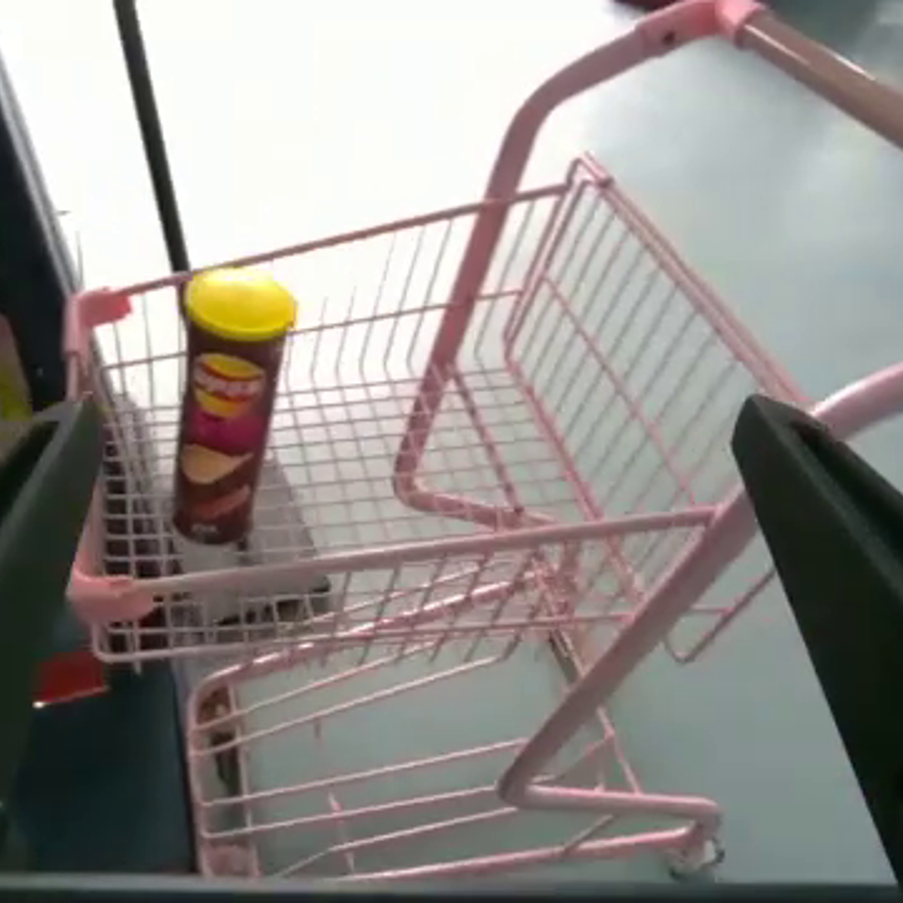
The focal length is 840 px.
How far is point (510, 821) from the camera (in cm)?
104.2
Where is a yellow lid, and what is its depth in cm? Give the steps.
Pixel: (239, 302)
Endpoints: (186, 304), (294, 304)
Apparent size = 294 - 186 = 108 px
Real size ≈ 6.5 cm
Distance from the camera = focal length * real size / apparent size = 840 * 6.5 / 108 = 50.6 cm
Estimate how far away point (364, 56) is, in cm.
264.4
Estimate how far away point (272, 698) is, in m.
1.15
